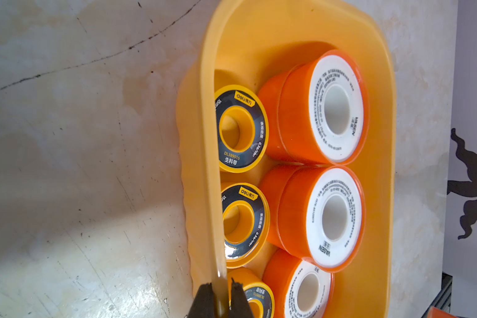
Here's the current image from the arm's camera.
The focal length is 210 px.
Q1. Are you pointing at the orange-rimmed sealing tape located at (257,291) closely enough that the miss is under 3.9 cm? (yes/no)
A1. no

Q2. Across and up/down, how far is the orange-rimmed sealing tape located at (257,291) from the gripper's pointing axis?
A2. right by 3.0 cm, down by 5.4 cm

